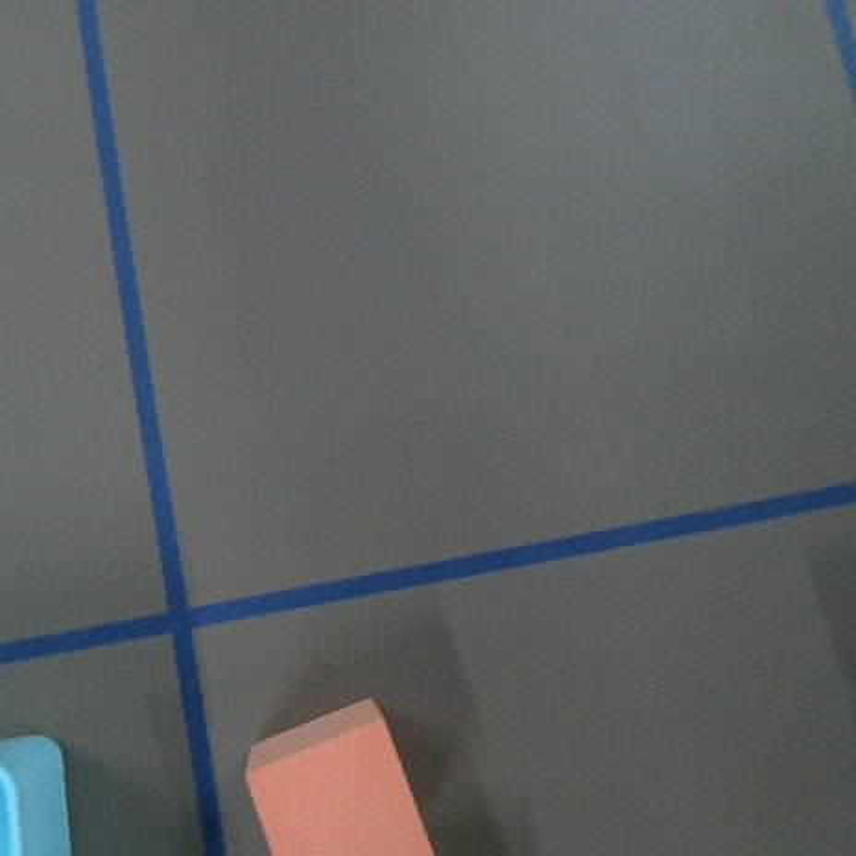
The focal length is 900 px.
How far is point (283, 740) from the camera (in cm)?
41.2
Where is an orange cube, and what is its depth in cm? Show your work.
Position in the image: (329, 788)
Edges: (266, 831), (407, 780)
Span in pixels = √((407 − 266)² + (831 − 780)²) = 150 px
True span ≈ 6.2 cm
Depth = focal length × true span ÷ span in pixels = 900 × 6.2 ÷ 150 = 37.2 cm
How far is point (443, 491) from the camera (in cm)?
45.1
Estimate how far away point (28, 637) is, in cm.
44.3
